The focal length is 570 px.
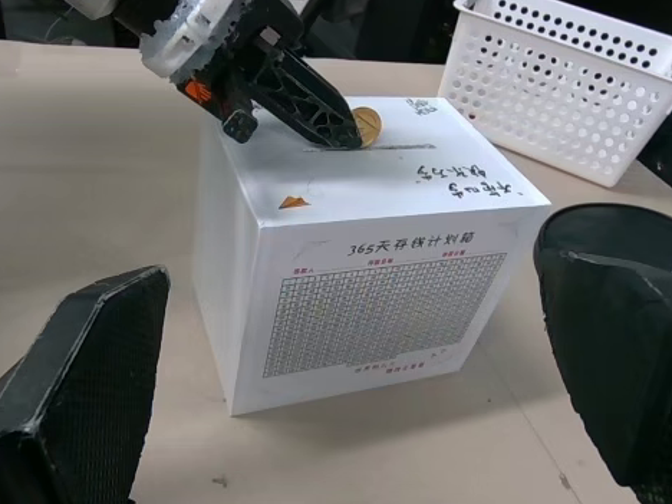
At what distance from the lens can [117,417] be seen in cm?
7.5

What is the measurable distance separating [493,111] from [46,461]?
63.3 cm

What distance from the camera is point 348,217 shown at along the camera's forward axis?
0.851 ft

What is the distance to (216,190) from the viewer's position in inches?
12.21

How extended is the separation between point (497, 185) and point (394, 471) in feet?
0.565

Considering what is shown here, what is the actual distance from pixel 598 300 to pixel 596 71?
55.5 centimetres

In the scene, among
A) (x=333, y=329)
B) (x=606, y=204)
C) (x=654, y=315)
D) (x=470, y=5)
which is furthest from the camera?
(x=470, y=5)

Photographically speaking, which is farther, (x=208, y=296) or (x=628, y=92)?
(x=628, y=92)

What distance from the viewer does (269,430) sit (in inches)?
12.99

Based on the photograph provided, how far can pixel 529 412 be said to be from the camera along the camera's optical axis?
0.384m

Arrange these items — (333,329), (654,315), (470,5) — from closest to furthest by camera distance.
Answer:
(654,315) < (333,329) < (470,5)

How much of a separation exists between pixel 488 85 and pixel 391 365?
394mm

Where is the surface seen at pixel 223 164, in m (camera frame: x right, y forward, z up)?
(-0.059, 0.291, 0.046)

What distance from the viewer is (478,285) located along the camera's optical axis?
324mm

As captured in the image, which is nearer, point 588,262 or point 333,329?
point 588,262

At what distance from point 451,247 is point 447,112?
0.369ft

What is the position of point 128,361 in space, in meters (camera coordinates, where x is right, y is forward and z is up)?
(-0.030, 0.080, -0.016)

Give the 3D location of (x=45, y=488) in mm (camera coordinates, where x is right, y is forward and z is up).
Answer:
(-32, 60, -26)

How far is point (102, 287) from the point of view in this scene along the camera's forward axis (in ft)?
0.255

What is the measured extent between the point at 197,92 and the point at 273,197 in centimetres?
6.0

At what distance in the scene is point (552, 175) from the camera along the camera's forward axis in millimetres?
609

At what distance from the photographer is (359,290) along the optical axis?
0.954 ft

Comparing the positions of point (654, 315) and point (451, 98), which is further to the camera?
point (451, 98)
